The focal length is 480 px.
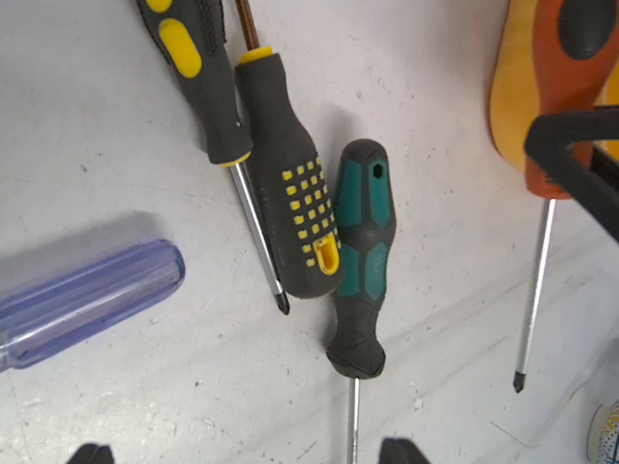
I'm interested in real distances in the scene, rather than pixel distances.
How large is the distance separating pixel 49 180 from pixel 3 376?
59 mm

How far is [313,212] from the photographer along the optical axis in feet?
0.613

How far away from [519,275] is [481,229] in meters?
0.072

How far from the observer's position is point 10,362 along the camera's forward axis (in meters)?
0.126

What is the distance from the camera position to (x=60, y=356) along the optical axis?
15.1 centimetres

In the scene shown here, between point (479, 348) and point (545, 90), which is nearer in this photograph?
point (545, 90)

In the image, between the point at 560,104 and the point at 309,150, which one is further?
the point at 560,104

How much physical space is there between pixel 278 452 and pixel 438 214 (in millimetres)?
153

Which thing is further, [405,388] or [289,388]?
[405,388]

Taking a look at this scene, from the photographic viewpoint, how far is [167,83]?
16.2 cm

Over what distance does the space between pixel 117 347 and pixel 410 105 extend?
0.611ft

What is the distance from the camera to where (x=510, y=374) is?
40.0 cm

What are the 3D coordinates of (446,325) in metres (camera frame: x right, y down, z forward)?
(0.081, 0.052, 0.322)

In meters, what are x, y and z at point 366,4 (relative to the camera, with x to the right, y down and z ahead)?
(0.026, -0.102, 0.229)

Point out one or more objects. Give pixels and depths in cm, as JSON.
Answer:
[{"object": "blue-handled screwdriver", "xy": [44, 307], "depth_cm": 13.2}]

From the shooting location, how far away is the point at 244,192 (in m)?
0.187

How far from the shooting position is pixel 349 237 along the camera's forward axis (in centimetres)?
20.9

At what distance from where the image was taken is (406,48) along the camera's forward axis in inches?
10.00
